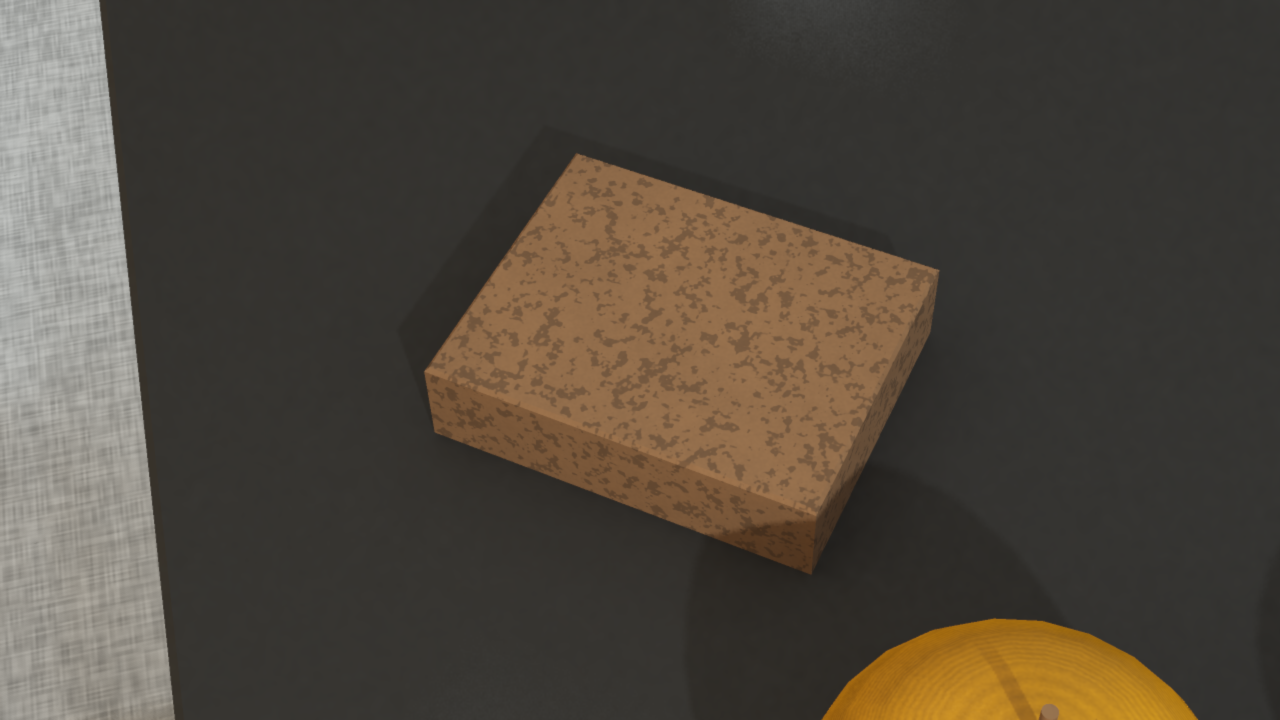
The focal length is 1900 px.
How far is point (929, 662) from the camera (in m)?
0.294
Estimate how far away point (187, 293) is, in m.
0.426
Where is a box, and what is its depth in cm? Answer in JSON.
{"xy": [686, 358], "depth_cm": 38.2}
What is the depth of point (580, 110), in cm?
46.1
